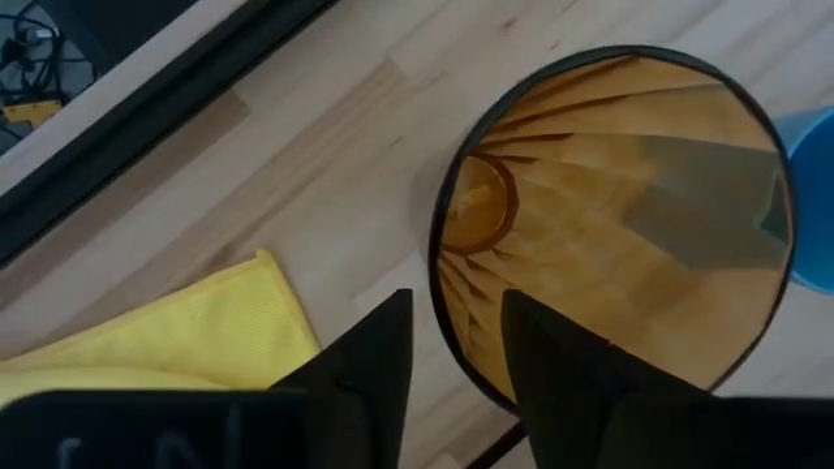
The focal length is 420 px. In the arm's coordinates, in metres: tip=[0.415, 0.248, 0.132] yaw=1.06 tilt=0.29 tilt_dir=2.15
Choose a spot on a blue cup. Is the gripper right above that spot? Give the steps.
Blue cup: pixel (805, 128)
Spot straight below the gripper: (405, 250)
Offset right in the image: about 0.143 m
Offset up in the image: about 0.056 m
Image right, in the arm's axes = (cos(yaw), sin(yaw)) = (cos(1.06), sin(1.06)) = (0.489, 0.872)
Image up, in the arm's axes = (-sin(yaw), cos(yaw)) = (-0.872, 0.489)
Move = offset right * image right + offset up * image up = 0.143 * (0.489, 0.872) + 0.056 * (-0.872, 0.489) = (0.021, 0.152) m
Target = tip + move = (0.415, 0.248) + (0.021, 0.152) = (0.436, 0.400) m
Distance to move = sqrt(0.021^2 + 0.152^2) = 0.153 m
Lined up (within 0.02 m)? 0.153 >= 0.02, so no
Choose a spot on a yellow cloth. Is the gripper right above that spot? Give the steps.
Yellow cloth: pixel (218, 338)
Spot straight below the gripper: (405, 250)
Offset right in the image: about -0.107 m
Offset up in the image: about -0.048 m
Image right, in the arm's axes = (cos(yaw), sin(yaw)) = (cos(1.06), sin(1.06)) = (0.489, 0.872)
Image up, in the arm's axes = (-sin(yaw), cos(yaw)) = (-0.872, 0.489)
Move = offset right * image right + offset up * image up = -0.107 * (0.489, 0.872) + (-0.048) * (-0.872, 0.489) = (-0.010, -0.117) m
Target = tip + move = (0.415, 0.248) + (-0.010, -0.117) = (0.405, 0.131) m
Distance to move = sqrt((-0.010)^2 + (-0.117)^2) = 0.117 m
Lined up (within 0.02 m)? 0.117 >= 0.02, so no
